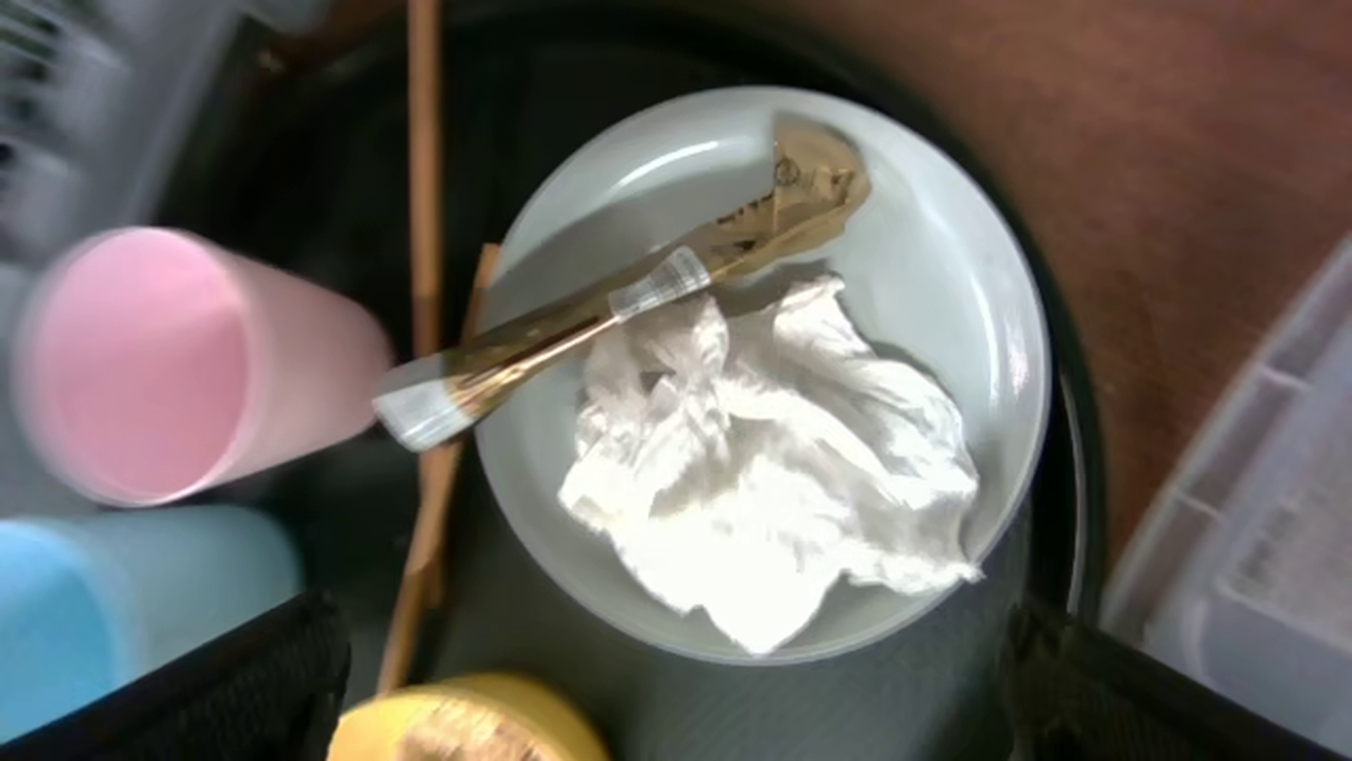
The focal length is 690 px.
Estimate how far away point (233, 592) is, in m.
0.24
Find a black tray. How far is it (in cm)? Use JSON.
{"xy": [292, 178], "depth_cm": 27.0}
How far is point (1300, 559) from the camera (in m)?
0.20
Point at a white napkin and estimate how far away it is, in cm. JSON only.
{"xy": [772, 476], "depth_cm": 19.2}
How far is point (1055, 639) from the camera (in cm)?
8.1
